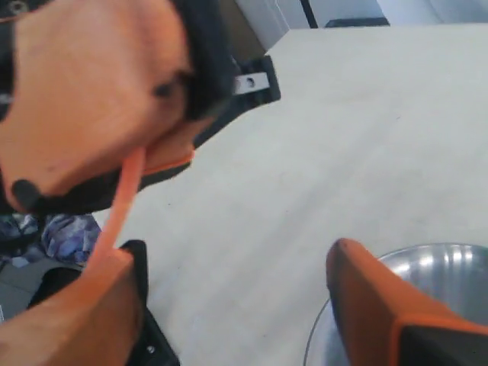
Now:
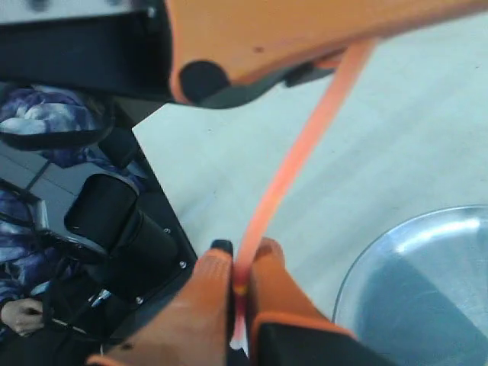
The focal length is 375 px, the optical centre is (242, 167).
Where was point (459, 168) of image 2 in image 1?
[397, 212]
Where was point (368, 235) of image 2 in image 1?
hidden
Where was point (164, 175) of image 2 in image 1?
hidden
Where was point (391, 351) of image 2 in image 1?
out of view
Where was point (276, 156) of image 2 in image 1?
[234, 223]
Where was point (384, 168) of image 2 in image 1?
[333, 221]
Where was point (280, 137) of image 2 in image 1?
[236, 203]
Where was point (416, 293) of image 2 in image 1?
hidden
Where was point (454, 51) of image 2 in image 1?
[377, 107]
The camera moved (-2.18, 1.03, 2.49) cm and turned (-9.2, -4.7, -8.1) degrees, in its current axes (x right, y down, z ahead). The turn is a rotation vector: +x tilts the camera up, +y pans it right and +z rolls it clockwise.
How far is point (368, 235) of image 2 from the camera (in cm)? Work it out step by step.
In image 1: hidden, so can't triangulate
Estimated depth ≈ 43.2 cm
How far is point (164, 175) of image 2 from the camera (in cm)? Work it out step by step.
In image 1: hidden, so can't triangulate
Estimated depth ≈ 70.5 cm
